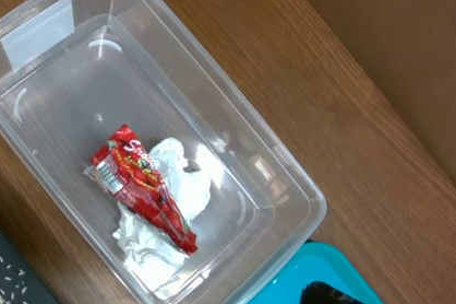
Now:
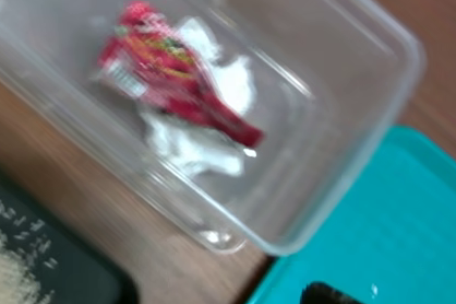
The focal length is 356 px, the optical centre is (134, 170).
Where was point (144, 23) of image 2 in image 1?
[127, 144]
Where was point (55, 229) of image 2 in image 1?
[32, 278]
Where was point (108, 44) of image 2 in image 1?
[101, 148]
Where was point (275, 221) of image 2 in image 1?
[209, 302]
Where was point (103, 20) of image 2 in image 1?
[103, 117]
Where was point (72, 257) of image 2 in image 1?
[44, 301]
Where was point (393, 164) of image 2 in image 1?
[318, 272]
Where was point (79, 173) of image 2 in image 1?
[62, 235]
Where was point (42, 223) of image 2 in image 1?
[22, 272]
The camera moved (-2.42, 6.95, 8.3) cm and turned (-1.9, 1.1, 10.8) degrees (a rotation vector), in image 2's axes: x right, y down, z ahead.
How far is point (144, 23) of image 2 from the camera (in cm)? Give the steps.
Same point in image 1: (127, 144)
Lens distortion: small
With the camera's turn undone = (127, 144) rotated by (1.9, -1.1, -10.8) degrees = (114, 135)
Disparity in y = 135 − 23 = 112 px
Pixels from centre = 135 − 170 = -35 px
Depth = (focal length × move down − pixels from centre × move ahead) ÷ disparity = (356 × 6.95 − (-35) × 8.3) ÷ 112 = (2474.2 − (-290.5)) ÷ 112 = 2764.7 ÷ 112 = 24.7 cm
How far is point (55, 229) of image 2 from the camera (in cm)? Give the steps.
Same point in image 1: (32, 278)
Lens distortion: small
With the camera's turn undone = (32, 278) rotated by (1.9, -1.1, -10.8) degrees = (47, 283)
Disparity in y = 283 − 229 = 54 px
Pixels from centre = 283 − 170 = 113 px
Depth = (focal length × move down − pixels from centre × move ahead) ÷ disparity = (356 × 6.95 − 113 × 8.3) ÷ 54 = (2474.2 − 937.9) ÷ 54 = 1536.3 ÷ 54 = 28.4 cm
